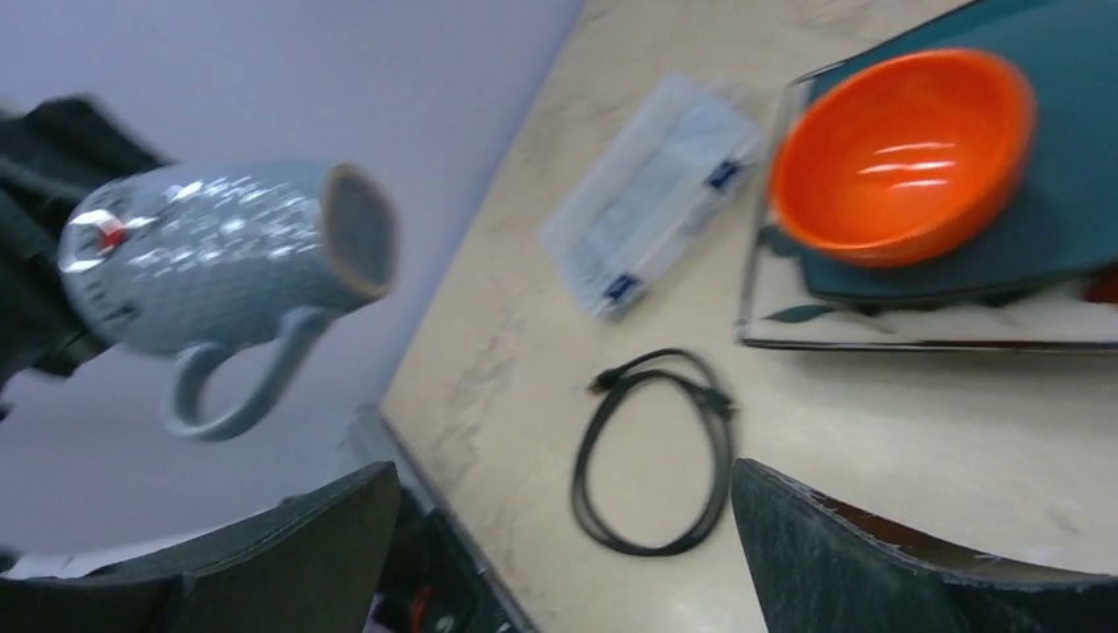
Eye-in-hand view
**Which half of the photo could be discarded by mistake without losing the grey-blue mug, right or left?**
right

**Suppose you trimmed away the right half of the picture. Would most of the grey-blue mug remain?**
yes

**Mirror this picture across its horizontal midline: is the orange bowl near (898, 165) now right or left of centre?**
right

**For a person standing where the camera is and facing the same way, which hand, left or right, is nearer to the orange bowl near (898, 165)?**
right

